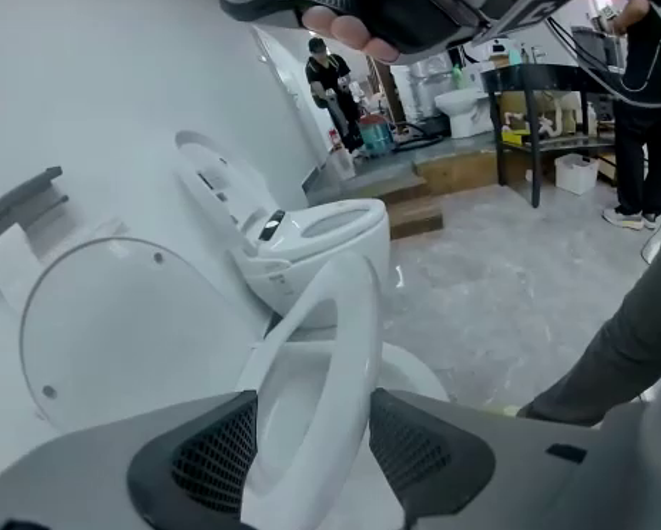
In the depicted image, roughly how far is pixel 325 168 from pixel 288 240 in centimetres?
222.6

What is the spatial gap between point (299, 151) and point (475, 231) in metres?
1.87

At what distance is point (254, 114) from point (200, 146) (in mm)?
899

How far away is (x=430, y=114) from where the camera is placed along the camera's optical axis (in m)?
1.99

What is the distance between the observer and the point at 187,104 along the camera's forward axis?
0.80 meters

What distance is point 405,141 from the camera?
2142mm

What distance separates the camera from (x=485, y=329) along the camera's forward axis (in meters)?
0.69

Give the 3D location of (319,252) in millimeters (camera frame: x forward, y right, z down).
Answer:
(759, -37, -43)

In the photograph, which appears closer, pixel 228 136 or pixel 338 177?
pixel 228 136

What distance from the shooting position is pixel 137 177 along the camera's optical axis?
546mm

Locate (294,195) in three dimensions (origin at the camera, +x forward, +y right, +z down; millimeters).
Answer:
(1772, -301, -587)

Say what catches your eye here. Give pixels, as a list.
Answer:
- seat ring (322, 345)

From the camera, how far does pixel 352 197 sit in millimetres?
1790

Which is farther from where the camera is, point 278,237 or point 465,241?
point 465,241

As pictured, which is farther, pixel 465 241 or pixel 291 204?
pixel 291 204

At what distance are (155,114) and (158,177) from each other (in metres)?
0.30

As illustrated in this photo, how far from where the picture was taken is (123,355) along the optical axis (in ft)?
0.72

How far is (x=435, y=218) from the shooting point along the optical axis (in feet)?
4.16
